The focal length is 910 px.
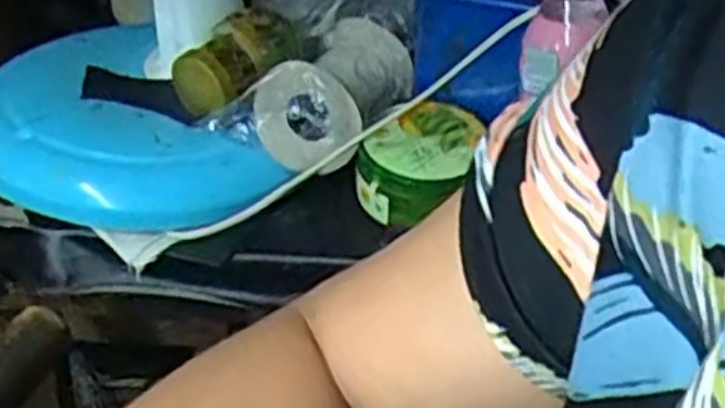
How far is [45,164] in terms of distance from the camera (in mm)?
665

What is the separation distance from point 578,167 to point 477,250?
1.97 inches

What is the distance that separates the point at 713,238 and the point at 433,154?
0.43 metres

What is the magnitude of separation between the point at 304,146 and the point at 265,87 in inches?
2.06

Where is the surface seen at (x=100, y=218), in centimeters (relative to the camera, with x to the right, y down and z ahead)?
(-19.2, 1.0, 66.3)

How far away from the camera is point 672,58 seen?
225mm

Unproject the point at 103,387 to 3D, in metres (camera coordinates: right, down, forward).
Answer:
(-0.303, 0.215, 1.055)

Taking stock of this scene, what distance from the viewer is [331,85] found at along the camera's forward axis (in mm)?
649

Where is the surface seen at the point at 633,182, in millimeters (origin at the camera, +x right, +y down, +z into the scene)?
(70, -6, 233)

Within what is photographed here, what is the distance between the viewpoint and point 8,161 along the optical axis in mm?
671

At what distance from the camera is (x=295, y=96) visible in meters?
0.67

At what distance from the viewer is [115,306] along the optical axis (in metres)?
0.69

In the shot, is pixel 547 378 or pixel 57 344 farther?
pixel 57 344

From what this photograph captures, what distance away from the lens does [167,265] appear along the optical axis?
26.03 inches

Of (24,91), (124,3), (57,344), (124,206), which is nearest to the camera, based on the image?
(57,344)

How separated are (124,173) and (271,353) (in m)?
0.36

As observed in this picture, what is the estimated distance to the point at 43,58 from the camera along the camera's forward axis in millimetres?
795

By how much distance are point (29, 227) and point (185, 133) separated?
0.14 metres

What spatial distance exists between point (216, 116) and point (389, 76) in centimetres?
14.2

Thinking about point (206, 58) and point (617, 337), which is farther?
point (206, 58)

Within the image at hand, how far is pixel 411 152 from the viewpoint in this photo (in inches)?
26.05

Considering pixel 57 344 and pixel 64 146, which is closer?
pixel 57 344

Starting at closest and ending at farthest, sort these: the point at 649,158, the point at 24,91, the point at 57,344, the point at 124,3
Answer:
1. the point at 649,158
2. the point at 57,344
3. the point at 24,91
4. the point at 124,3
